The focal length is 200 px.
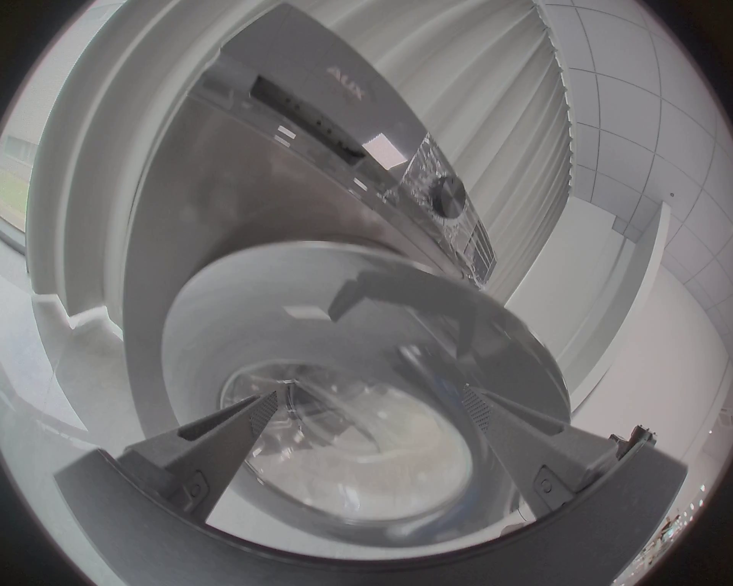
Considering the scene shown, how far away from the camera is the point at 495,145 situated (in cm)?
70.9

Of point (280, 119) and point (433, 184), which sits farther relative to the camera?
point (433, 184)

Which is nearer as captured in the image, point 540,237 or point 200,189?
point 200,189

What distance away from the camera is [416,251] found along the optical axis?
10.61 inches

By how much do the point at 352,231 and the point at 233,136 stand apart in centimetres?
14.4

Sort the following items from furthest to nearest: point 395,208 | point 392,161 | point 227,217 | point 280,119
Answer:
point 395,208 → point 392,161 → point 227,217 → point 280,119

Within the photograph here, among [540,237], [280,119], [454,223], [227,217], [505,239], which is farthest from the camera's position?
[540,237]

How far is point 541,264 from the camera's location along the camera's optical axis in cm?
179.7

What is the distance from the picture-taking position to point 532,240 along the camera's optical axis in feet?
4.863

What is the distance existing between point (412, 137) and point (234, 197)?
0.613 feet

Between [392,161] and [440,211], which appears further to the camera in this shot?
[440,211]

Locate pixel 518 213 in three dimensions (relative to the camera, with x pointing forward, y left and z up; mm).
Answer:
(1105, -1065, 550)

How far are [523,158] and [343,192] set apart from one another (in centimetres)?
135.4

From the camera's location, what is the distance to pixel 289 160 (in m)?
0.143

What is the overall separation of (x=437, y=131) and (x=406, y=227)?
0.729 metres

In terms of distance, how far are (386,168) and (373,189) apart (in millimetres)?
26

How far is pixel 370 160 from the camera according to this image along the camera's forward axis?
16.8 cm

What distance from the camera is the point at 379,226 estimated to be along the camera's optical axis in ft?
0.726

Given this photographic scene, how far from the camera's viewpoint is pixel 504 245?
124.7 centimetres

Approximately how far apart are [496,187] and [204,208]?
1221mm

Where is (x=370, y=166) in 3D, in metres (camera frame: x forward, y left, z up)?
(0.173, -0.005, 0.122)

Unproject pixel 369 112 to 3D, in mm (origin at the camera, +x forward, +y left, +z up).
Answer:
(143, -4, 165)

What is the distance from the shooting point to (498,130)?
66.0 centimetres
